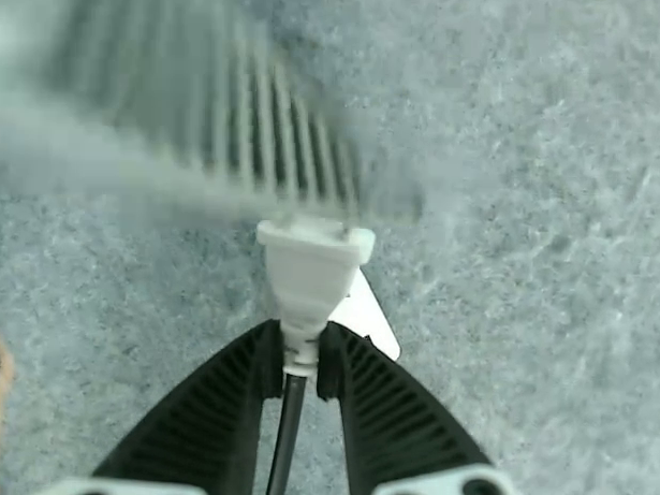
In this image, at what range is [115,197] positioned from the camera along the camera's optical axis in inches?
7.32

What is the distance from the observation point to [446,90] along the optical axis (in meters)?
0.198

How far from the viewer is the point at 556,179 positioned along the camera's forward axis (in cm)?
19.6

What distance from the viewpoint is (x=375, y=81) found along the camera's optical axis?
0.646 ft

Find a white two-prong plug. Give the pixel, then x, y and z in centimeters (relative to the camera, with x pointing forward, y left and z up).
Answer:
(313, 270), at (11.2, 0.4, -0.5)

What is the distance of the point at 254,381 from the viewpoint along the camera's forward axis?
10.7cm

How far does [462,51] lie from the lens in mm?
201

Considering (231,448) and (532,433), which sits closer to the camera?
(231,448)

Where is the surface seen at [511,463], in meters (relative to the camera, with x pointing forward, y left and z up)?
(0.181, -0.068, -0.081)

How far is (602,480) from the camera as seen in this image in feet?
0.592

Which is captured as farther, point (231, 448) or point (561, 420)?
point (561, 420)

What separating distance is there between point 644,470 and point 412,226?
12.8 centimetres

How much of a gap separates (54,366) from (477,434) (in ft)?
0.514

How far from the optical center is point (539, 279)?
0.619 feet

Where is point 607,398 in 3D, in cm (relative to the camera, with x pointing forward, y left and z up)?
(18.3, -10.6, -5.8)

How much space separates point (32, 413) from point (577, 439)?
0.200m

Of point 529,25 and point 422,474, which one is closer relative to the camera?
point 422,474

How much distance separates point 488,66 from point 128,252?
0.533 feet
